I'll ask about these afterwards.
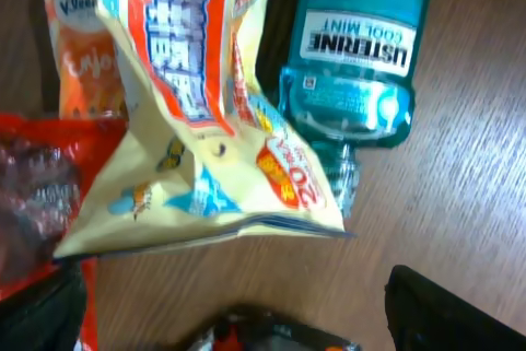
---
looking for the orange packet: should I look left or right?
Left
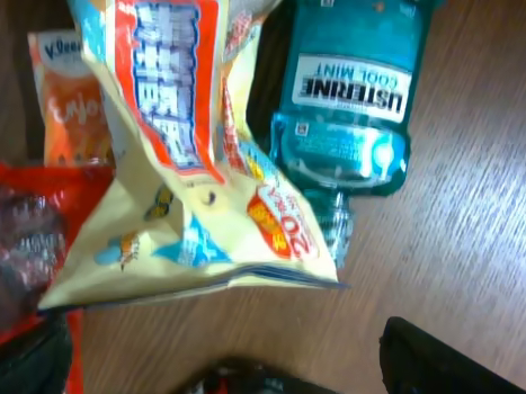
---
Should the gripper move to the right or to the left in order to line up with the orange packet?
Left
